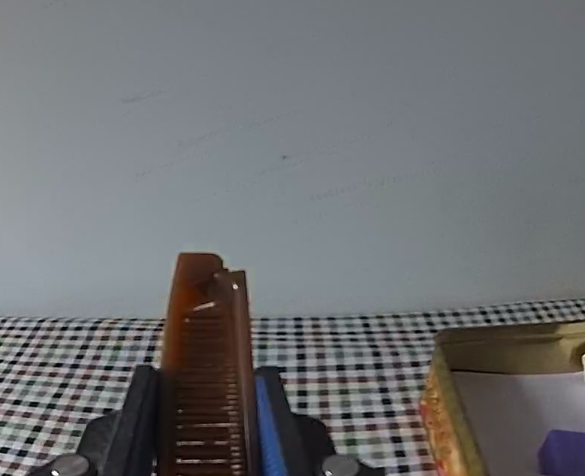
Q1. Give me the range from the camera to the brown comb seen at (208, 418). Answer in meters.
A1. 0.101

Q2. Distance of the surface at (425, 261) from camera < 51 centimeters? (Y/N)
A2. Y

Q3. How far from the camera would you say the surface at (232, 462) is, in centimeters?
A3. 9.4

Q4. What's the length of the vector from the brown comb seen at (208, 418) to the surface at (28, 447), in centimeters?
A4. 20.7

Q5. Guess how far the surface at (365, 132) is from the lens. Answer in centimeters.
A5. 33.8

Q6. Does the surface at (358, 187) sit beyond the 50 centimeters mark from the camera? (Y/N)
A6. N

